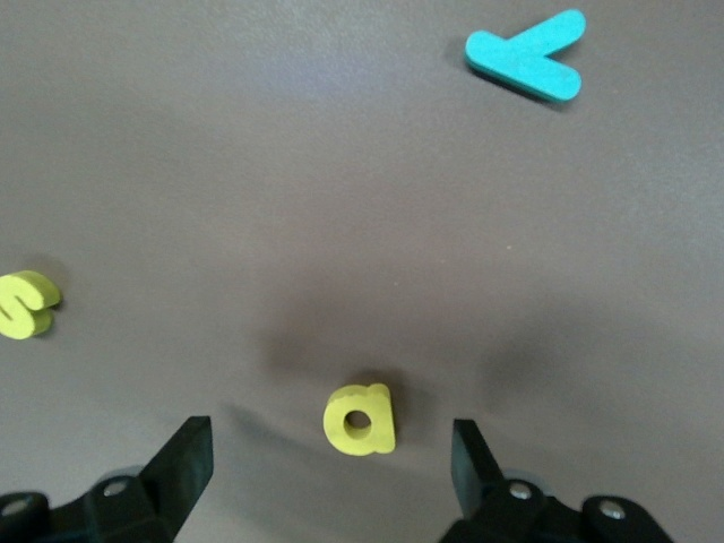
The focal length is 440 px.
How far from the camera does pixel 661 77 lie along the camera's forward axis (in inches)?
5.10

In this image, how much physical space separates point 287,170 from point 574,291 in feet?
0.34

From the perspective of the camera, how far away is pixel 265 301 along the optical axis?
156 mm

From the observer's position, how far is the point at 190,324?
0.16 meters

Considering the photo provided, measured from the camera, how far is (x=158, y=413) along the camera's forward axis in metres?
0.17

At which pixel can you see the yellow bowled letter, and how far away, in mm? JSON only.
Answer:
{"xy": [361, 419], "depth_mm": 162}

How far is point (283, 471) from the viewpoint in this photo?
0.561ft

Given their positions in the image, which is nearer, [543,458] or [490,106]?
[490,106]

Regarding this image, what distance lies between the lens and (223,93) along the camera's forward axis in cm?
14.2

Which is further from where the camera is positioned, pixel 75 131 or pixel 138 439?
pixel 138 439

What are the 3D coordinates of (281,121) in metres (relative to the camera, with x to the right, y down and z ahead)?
(-0.027, -0.049, 0.142)

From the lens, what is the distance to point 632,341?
147 mm

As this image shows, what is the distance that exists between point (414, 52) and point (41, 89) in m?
0.13

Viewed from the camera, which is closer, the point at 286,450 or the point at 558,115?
the point at 558,115

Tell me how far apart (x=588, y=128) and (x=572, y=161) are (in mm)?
11

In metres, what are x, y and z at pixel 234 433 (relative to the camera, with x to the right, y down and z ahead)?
(-0.051, 0.062, 0.169)

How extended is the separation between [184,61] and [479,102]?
9.5 centimetres

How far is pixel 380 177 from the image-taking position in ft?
0.47
